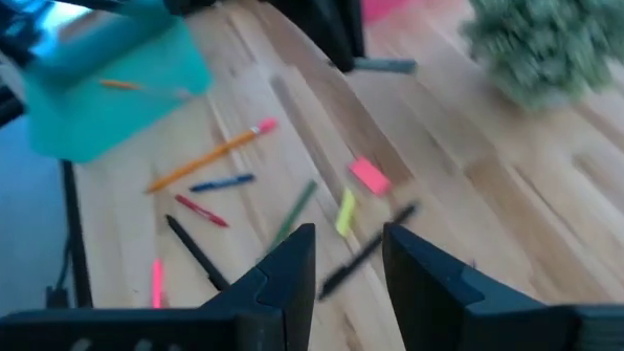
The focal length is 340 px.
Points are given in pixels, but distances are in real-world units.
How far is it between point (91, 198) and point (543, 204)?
1.801ft

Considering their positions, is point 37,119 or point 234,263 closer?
point 234,263

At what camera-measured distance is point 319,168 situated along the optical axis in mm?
399

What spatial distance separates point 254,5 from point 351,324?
0.48m

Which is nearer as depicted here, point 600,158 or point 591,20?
point 591,20

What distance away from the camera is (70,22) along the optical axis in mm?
592

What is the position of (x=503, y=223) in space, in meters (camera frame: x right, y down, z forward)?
(0.186, 0.047, 0.324)

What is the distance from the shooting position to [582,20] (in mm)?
258

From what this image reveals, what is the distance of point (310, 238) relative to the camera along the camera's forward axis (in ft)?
0.30

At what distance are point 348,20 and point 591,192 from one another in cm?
28.6

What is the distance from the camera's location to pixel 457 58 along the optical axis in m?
0.41

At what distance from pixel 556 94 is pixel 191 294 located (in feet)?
1.35

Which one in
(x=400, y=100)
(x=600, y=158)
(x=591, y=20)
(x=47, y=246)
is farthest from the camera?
(x=47, y=246)

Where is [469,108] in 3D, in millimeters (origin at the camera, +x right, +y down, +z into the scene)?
(179, -76, 379)

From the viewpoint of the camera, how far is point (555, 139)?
341mm

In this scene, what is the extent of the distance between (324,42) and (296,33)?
0.30m

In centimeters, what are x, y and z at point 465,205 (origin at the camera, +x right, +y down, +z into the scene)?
(15.6, 3.1, 33.9)

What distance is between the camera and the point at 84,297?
408mm

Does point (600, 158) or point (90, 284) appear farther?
point (90, 284)

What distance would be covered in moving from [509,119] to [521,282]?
0.17 m

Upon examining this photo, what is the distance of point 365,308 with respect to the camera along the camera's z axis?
32.6cm

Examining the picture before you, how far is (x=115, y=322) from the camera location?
0.114 ft

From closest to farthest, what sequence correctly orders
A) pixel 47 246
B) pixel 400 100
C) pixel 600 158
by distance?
pixel 600 158, pixel 400 100, pixel 47 246
